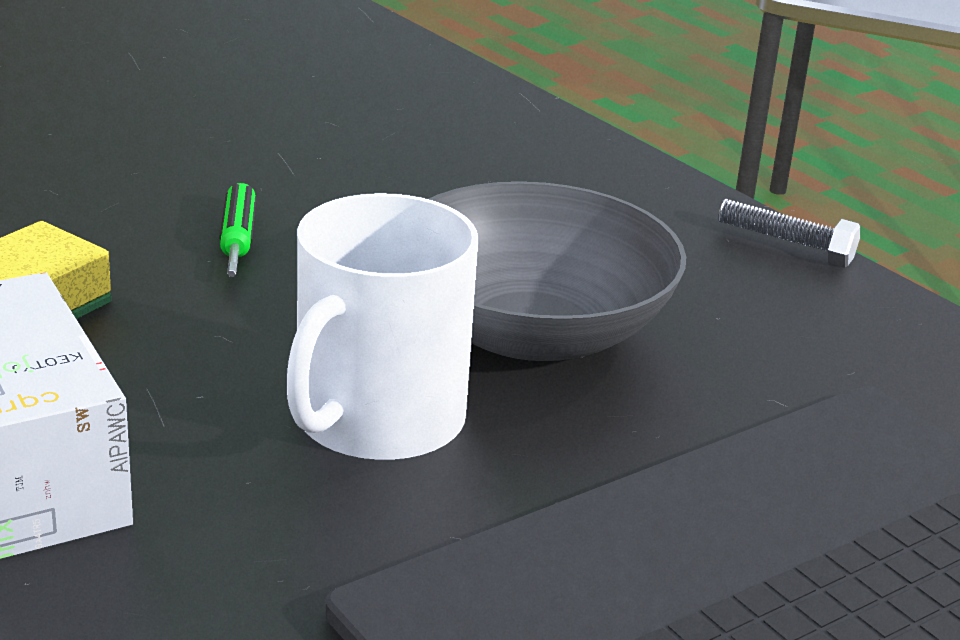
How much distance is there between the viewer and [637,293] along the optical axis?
92.5cm

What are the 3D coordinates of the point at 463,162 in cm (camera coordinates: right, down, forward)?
(-1.1, -10.8, 111.1)

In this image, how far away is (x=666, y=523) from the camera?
2.463ft

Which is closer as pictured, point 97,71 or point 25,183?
point 25,183

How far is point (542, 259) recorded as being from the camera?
0.964 meters

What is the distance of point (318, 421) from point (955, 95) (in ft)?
8.612

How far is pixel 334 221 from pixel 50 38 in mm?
544

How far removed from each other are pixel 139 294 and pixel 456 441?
0.226m

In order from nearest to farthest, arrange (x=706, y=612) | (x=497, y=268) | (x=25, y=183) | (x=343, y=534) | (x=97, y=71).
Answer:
(x=706, y=612)
(x=343, y=534)
(x=497, y=268)
(x=25, y=183)
(x=97, y=71)

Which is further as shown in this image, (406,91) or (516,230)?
(406,91)

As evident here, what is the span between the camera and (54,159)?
3.524 ft

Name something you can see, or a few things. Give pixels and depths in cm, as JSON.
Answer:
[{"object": "mug", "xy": [383, 325], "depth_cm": 76.2}, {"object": "bowl", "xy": [563, 268], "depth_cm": 96.1}]

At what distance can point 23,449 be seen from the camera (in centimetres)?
69.5

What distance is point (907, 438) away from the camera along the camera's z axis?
0.826 m

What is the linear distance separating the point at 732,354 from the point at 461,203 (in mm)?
182

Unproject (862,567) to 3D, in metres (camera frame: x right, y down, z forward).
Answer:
(0.173, 0.112, 0.730)

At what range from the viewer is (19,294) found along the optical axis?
0.779m

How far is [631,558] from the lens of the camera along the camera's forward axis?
727 mm
